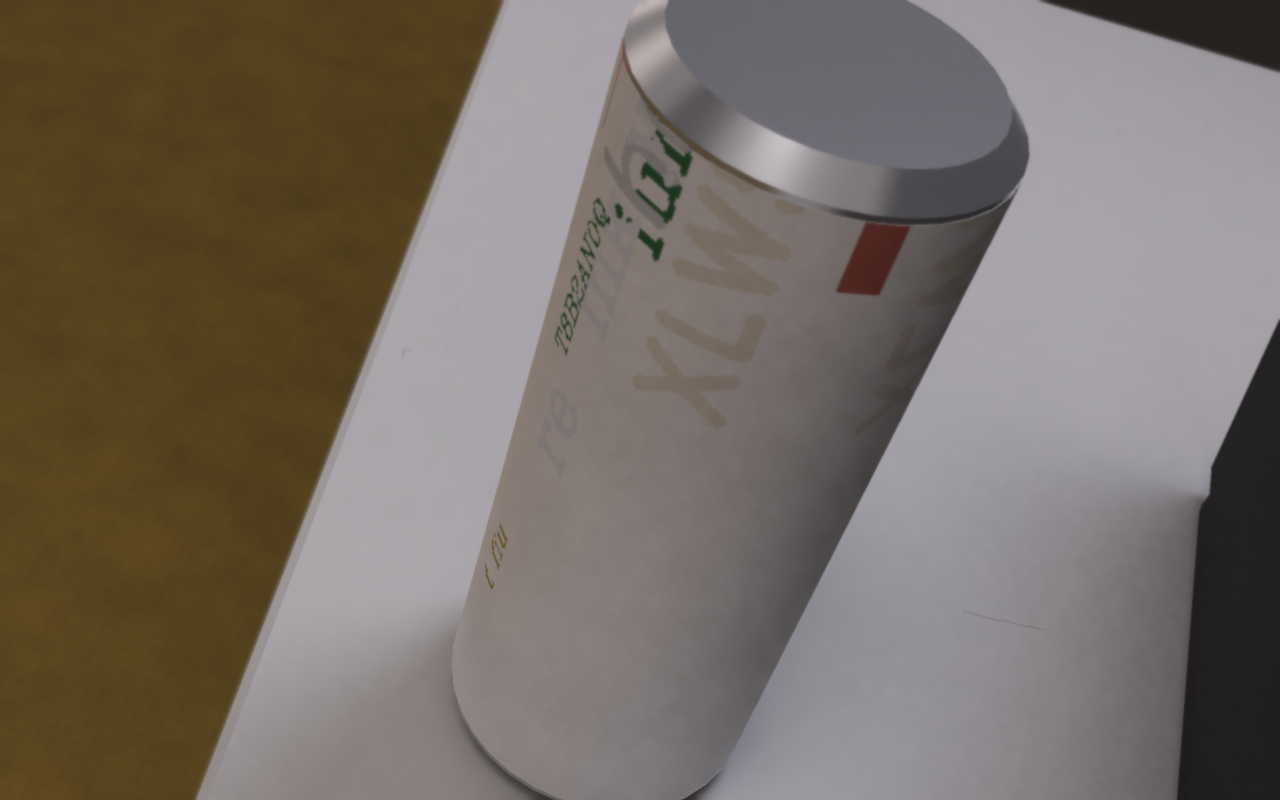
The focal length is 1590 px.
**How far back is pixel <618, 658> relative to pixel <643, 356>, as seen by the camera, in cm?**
3.4 centimetres.

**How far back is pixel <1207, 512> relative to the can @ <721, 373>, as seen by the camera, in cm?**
15.8 centimetres.

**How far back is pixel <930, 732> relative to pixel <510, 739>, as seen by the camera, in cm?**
3.9 centimetres.

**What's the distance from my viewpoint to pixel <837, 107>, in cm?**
18.7 centimetres.

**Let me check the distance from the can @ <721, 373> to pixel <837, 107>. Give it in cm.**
3.5 centimetres.

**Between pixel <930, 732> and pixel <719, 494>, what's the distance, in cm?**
10.9 centimetres.

